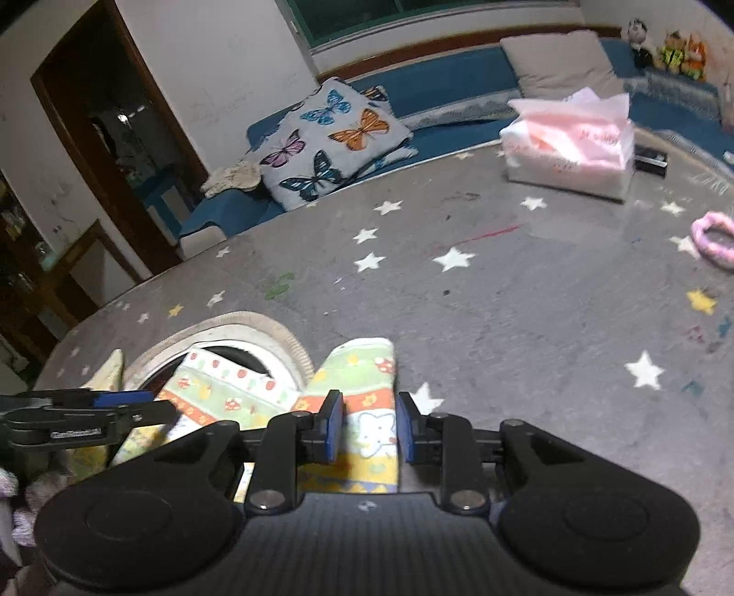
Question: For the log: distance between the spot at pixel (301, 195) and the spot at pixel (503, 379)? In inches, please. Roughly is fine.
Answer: 50in

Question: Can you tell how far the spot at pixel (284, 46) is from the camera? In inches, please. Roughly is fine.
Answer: 51in

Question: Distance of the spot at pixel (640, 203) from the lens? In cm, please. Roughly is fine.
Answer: 21cm

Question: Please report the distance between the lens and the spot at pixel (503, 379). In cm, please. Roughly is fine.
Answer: 17cm

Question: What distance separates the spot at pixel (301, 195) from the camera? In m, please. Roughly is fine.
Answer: 1.27m

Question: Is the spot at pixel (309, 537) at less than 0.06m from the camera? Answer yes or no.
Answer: yes

